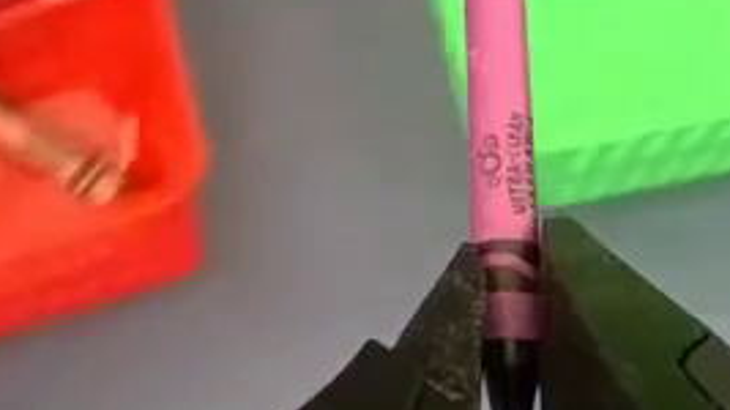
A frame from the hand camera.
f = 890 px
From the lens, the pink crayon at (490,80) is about 108 mm away.
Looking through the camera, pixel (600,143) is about 143 mm away.
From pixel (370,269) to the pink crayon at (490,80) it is 91 mm.
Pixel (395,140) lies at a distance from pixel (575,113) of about 42 mm.
